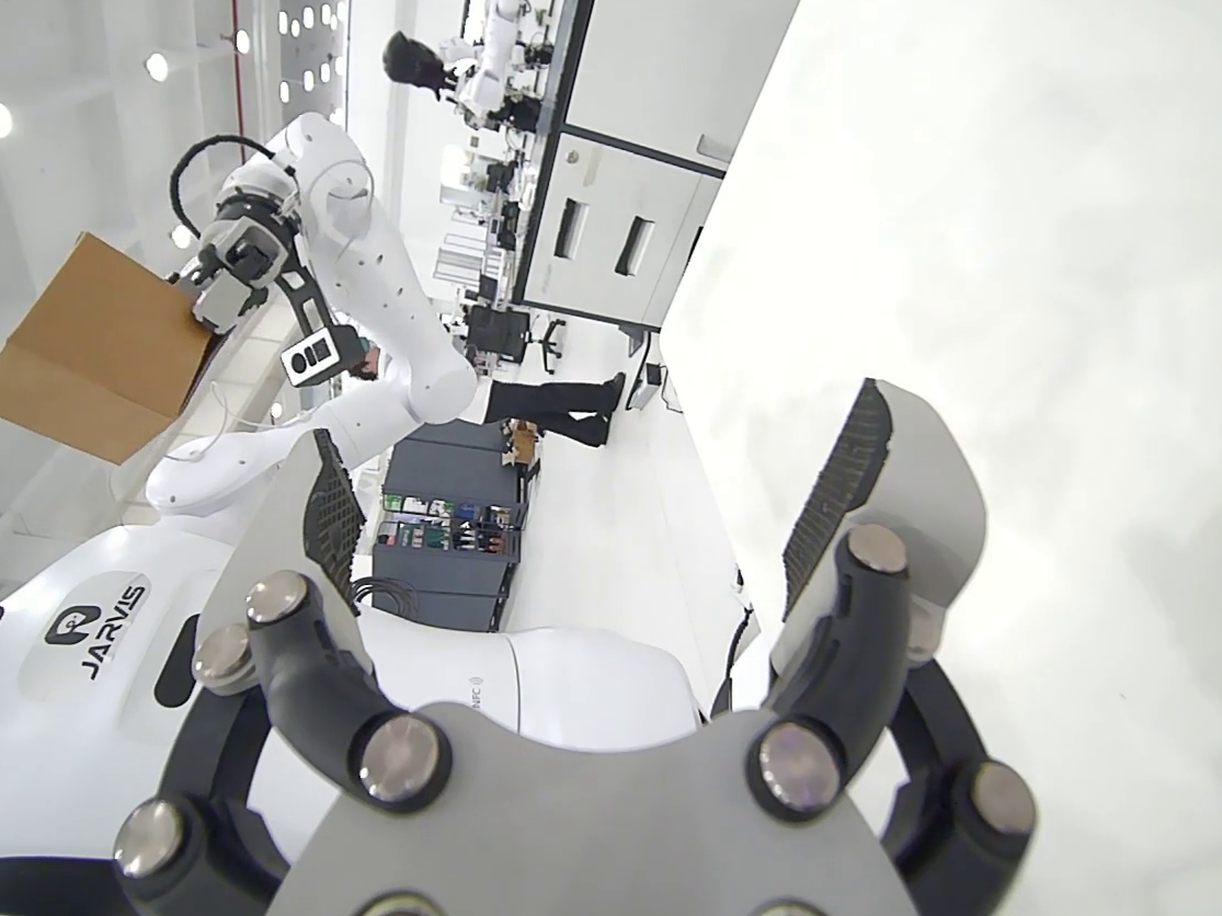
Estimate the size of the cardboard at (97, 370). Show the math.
Actual size ≈ 10.6 cm
Edge pixels: (55, 439), (156, 275)
Size in pixels = sqrt((156 - 55)^2 + (439 - 275)^2) = 193 px
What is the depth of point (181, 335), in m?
0.303
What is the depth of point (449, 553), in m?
5.783
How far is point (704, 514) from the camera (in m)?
2.166
